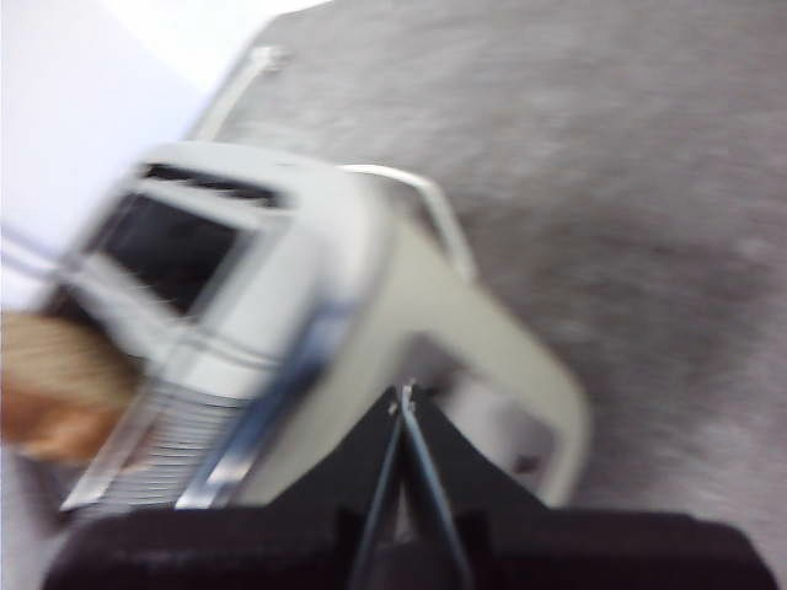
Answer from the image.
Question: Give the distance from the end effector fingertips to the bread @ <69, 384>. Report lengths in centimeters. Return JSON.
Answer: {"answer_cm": 12.6}

